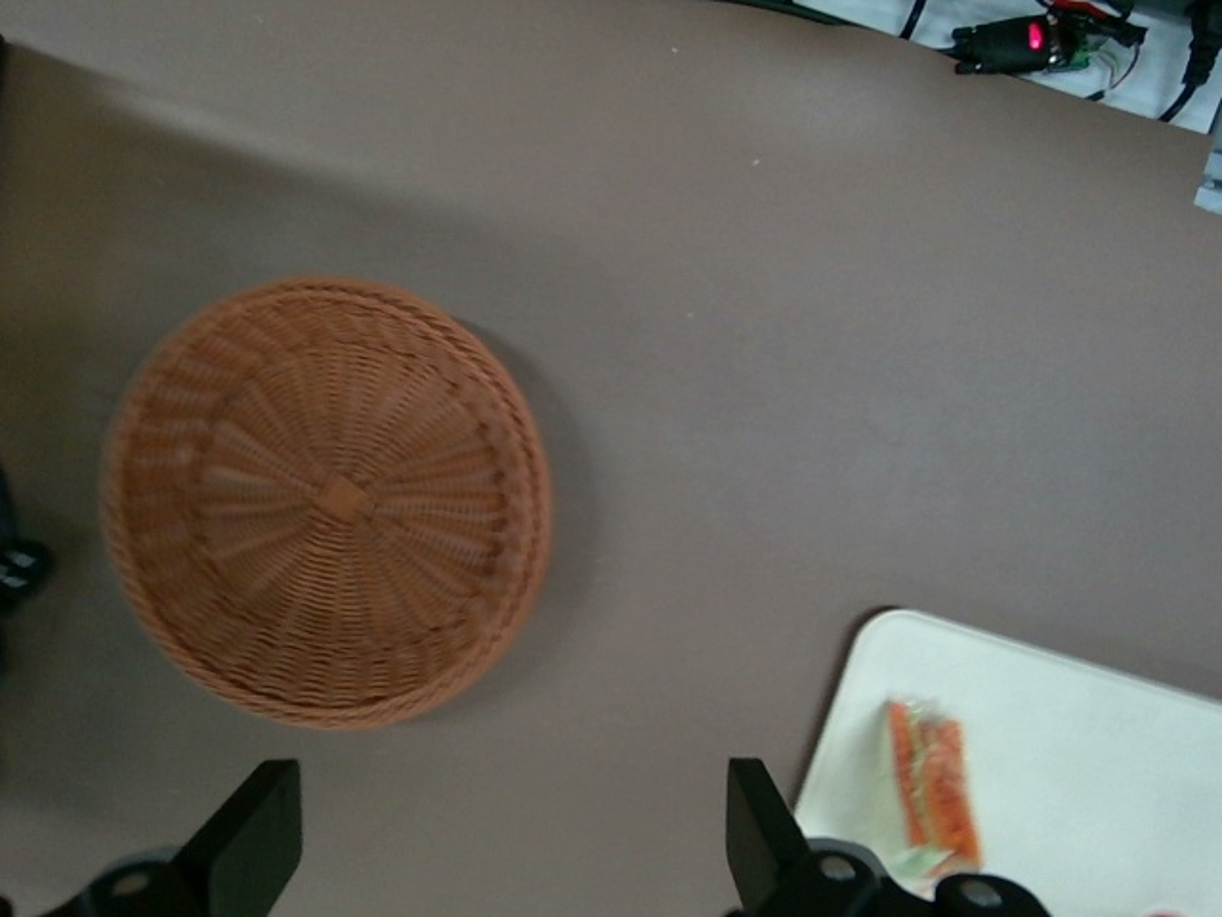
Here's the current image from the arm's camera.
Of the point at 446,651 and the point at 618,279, the point at 618,279 is lower.
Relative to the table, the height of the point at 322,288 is 51 millimeters.
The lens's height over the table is 522 millimeters.
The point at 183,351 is 50 millimeters above the table.
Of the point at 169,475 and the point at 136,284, the point at 136,284 is lower.
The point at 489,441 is 17 millimeters above the table.
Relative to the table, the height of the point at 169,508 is 27 millimeters.
